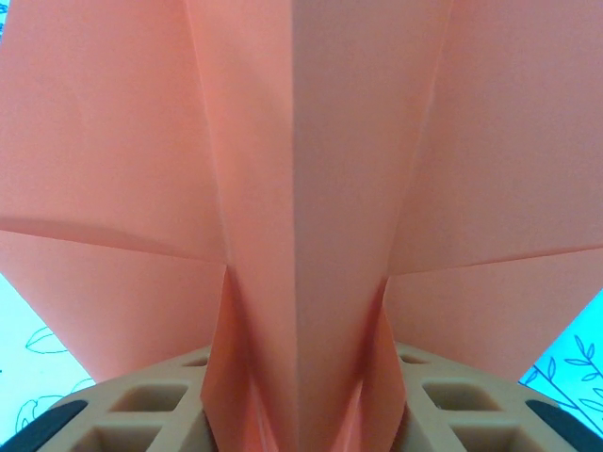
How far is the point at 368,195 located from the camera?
2.86 inches

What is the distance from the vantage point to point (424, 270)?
82 mm

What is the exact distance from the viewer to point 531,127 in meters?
0.074

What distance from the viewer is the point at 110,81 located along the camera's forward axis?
0.074m

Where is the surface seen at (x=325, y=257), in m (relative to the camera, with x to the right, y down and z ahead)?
(0.004, 0.006, 0.072)

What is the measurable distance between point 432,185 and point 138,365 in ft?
0.258

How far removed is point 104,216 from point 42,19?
0.040 meters

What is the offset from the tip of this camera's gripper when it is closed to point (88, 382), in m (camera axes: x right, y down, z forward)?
(-0.061, 0.010, 0.010)

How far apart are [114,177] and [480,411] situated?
0.083 meters

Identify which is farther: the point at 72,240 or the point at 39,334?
the point at 39,334

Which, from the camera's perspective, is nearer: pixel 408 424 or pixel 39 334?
pixel 408 424

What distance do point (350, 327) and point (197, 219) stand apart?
1.62 inches

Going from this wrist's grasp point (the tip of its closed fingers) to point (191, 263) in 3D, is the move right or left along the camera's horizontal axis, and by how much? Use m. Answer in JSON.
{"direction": "left", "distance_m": 0.026}

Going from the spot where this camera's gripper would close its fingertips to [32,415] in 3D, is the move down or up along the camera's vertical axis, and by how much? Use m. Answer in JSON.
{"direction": "down", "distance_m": 0.021}

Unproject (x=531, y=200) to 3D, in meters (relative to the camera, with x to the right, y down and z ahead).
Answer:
(0.048, -0.005, 0.077)

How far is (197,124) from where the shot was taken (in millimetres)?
77

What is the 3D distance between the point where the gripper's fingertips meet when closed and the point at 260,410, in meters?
0.017

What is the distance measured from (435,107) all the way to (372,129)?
0.055 ft

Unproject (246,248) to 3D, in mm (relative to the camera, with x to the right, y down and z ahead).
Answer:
(-12, 5, 78)

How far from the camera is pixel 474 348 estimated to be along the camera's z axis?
0.085m

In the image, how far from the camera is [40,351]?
103mm

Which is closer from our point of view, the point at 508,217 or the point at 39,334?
the point at 508,217

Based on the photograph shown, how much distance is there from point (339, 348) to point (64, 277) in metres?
0.063

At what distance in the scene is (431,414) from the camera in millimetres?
60

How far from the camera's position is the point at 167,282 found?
0.084m
